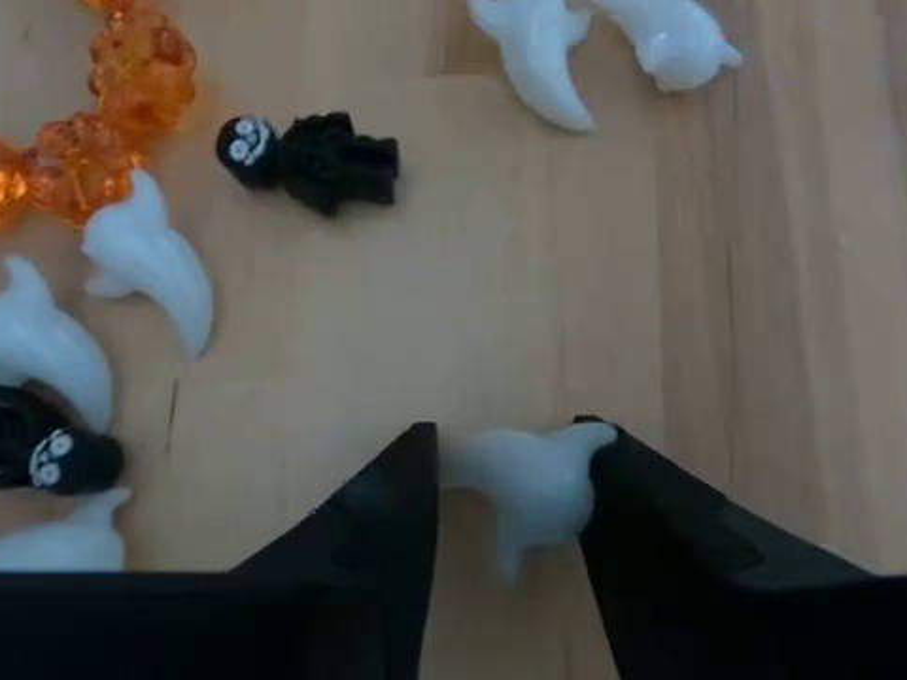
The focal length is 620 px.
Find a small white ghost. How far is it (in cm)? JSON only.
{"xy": [522, 469], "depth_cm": 9.9}
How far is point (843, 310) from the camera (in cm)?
11.5
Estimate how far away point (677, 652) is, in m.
0.066
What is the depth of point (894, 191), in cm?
12.0
